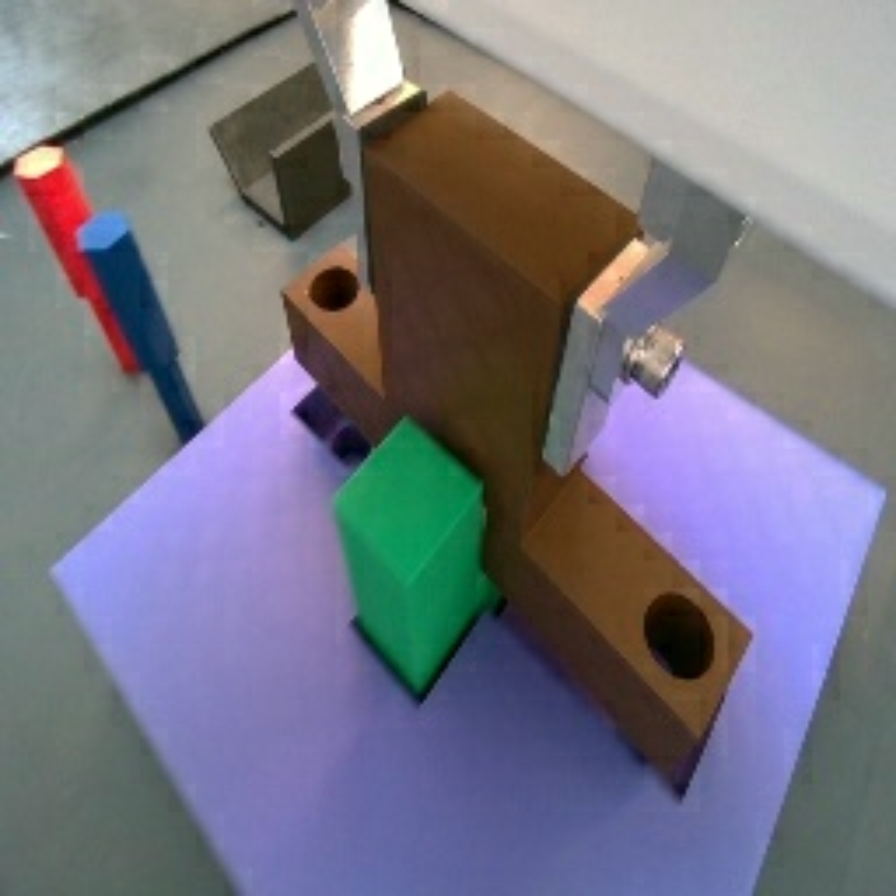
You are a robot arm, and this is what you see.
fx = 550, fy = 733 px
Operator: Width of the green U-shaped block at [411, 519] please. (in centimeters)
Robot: Close to 4 cm.
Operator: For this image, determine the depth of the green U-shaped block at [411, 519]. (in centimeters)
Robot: I'd estimate 15 cm.
